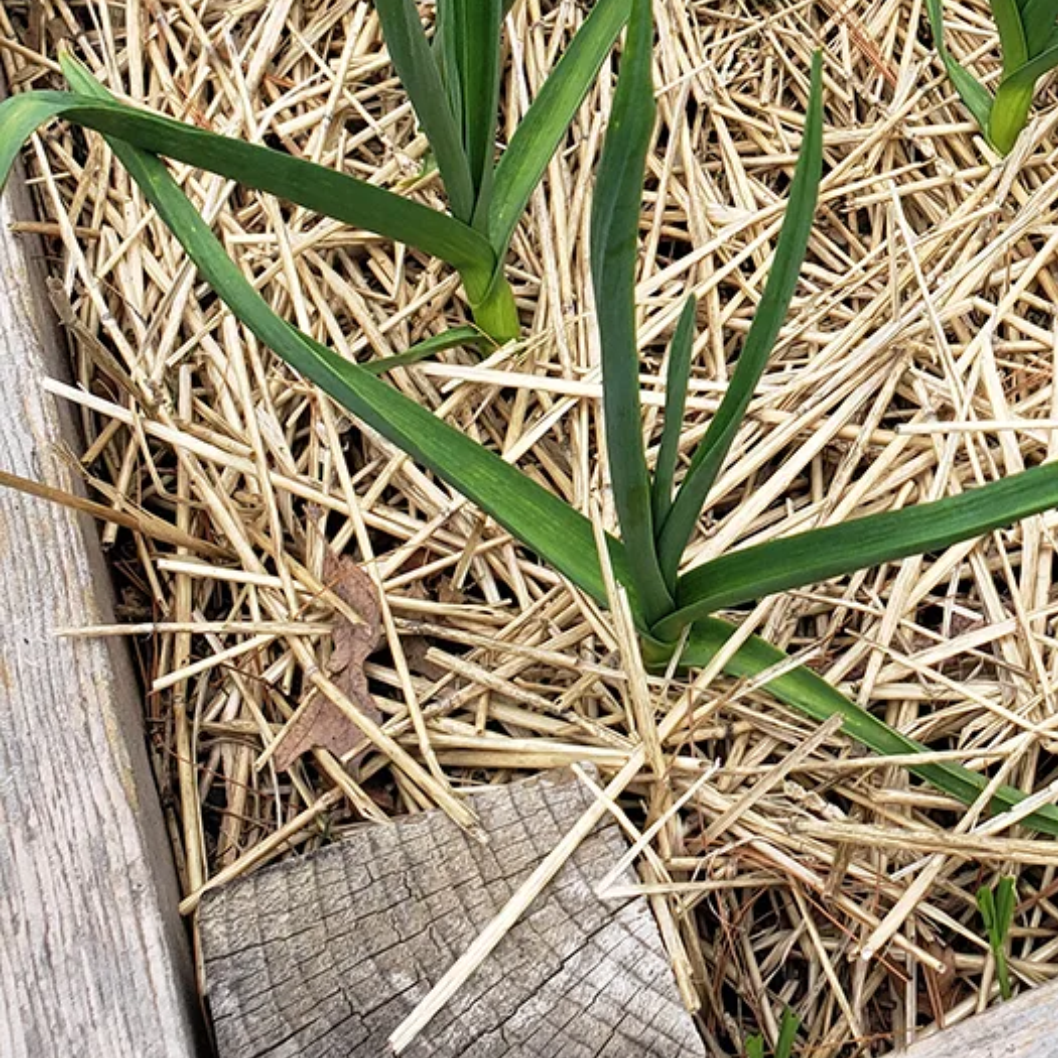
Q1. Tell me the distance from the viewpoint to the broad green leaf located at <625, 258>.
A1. 39 cm

